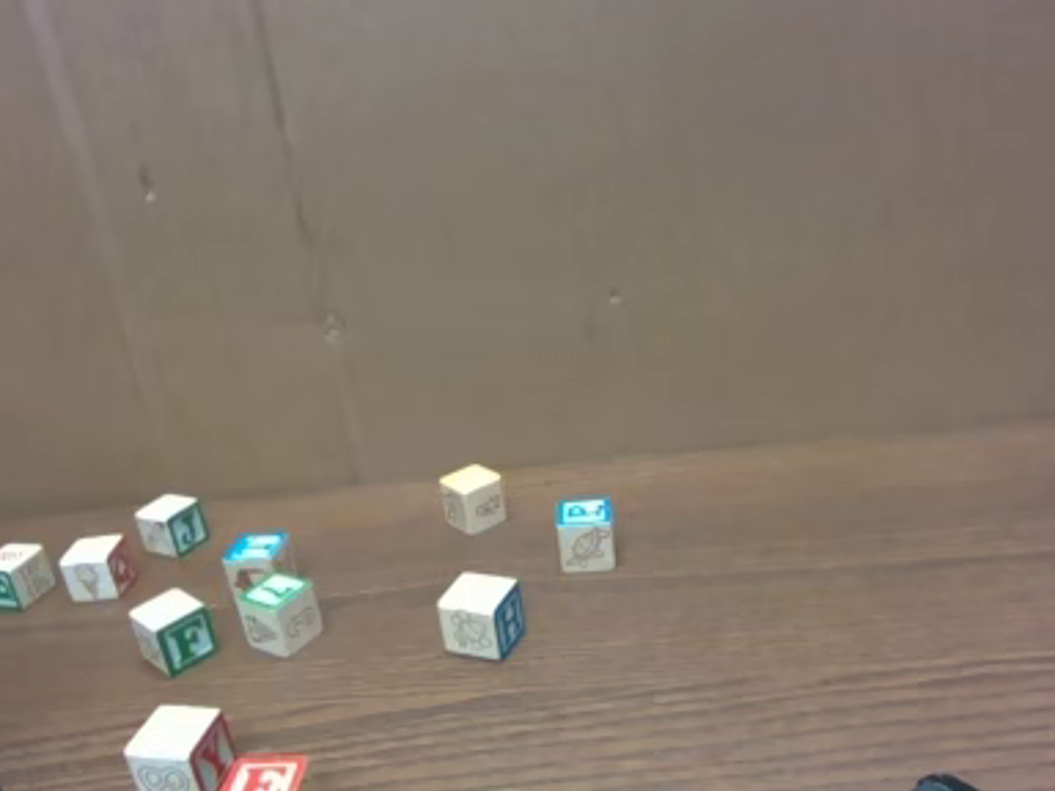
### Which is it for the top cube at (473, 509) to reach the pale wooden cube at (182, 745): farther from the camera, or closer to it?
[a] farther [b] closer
b

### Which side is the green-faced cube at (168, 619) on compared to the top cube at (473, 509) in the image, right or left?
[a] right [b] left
b

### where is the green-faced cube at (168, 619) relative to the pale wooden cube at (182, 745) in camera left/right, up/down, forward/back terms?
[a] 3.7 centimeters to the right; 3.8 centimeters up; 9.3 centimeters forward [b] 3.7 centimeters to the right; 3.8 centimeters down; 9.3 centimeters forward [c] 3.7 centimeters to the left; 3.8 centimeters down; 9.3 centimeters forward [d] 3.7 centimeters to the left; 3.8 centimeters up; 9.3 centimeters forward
d

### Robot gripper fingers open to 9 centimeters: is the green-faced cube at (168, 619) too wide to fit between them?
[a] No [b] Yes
a

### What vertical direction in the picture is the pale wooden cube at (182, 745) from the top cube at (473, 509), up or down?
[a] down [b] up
a

